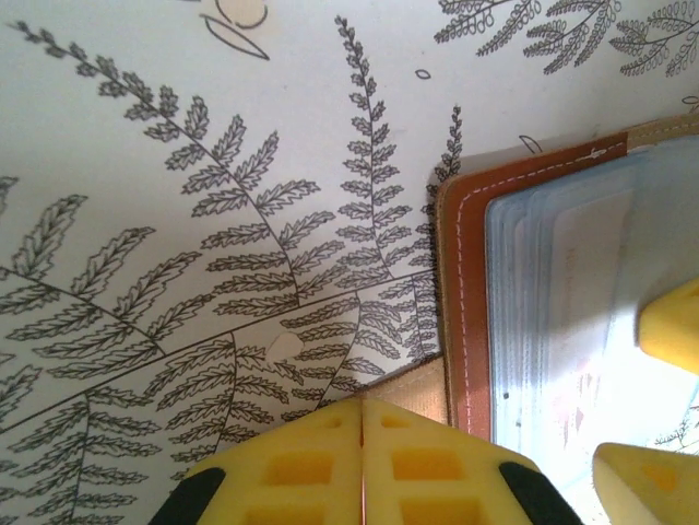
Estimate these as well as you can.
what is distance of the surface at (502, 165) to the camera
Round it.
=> Roughly 9 cm
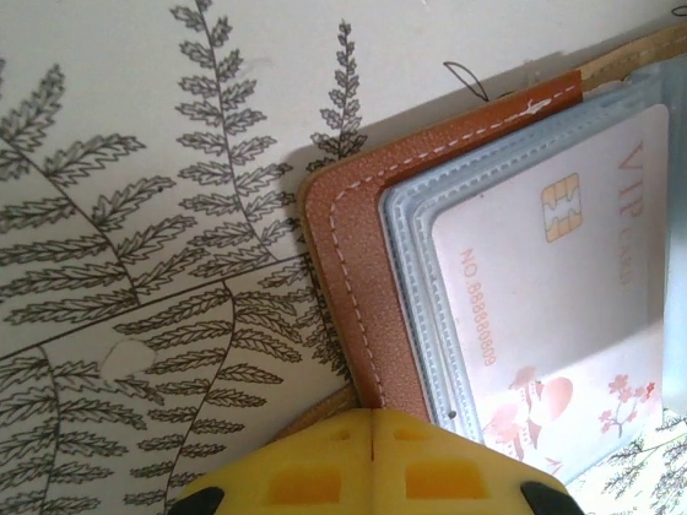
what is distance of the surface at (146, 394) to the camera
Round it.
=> Roughly 7 cm
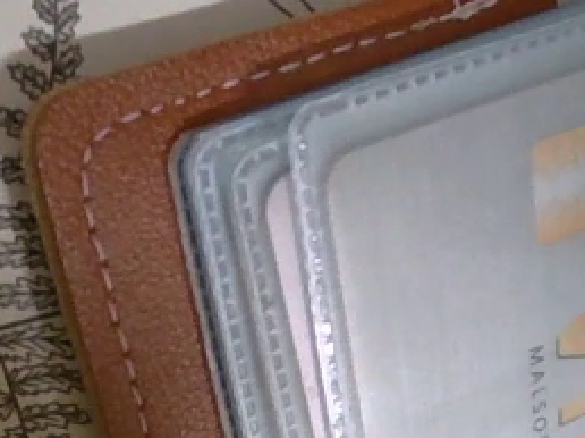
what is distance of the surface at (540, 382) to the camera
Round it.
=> Roughly 10 cm
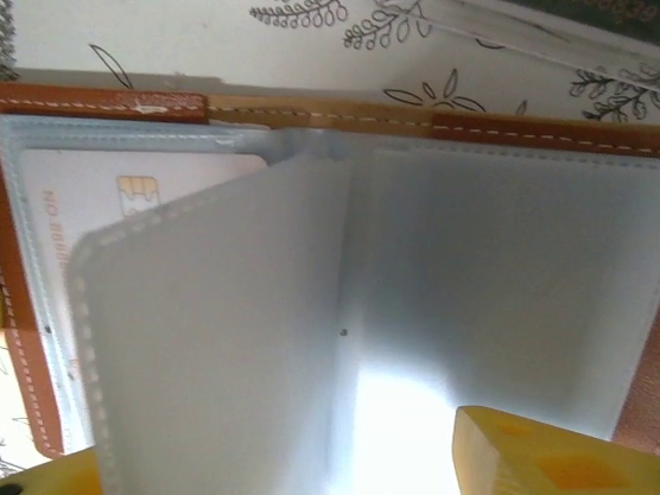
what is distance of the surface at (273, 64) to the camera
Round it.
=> Roughly 9 cm
